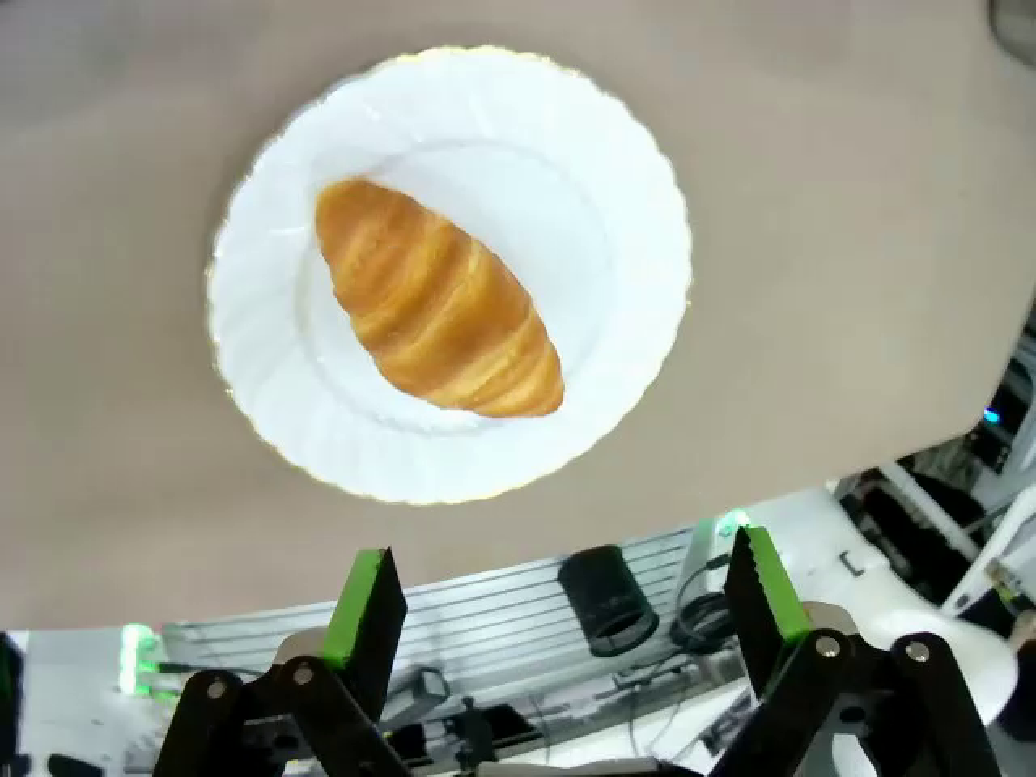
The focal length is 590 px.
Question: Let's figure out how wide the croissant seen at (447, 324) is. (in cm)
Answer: 6.3 cm.

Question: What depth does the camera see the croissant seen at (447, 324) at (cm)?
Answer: 21.9 cm.

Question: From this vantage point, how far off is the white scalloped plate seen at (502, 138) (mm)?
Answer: 221 mm.

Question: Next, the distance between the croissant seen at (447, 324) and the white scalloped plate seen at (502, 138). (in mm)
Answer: 79 mm.

